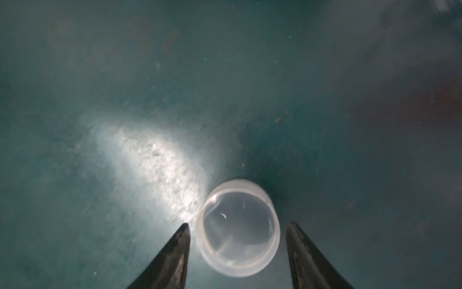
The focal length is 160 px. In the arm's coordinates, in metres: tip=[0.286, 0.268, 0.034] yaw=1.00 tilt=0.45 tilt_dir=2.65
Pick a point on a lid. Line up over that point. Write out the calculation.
Lid: at (240, 245)
Spot straight below the gripper: (238, 217)
Gap right in the picture ≈ 0.001 m
Gap up in the picture ≈ -0.018 m
Picture right, in the arm's axes = (cos(yaw), sin(yaw)) = (cos(1.00), sin(1.00)) = (0.540, 0.841)
Picture up, in the arm's axes = (-sin(yaw), cos(yaw)) = (-0.841, 0.540)
Move = gap right × picture right + gap up × picture up = 0.001 × (0.540, 0.841) + (-0.018) × (-0.841, 0.540) = (0.016, -0.009) m
New position = tip + move = (0.286, 0.268) + (0.016, -0.009) = (0.302, 0.259) m
Distance to move = √(0.016² + (-0.009)²) = 0.018 m
Lined up already (within 0.02 m)? 0.018 < 0.02, so yes
